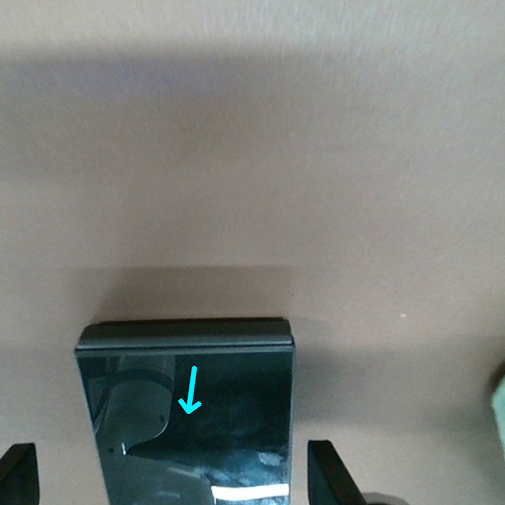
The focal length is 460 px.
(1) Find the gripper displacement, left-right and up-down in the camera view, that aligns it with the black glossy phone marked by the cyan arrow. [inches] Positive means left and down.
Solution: -0.2, -0.7
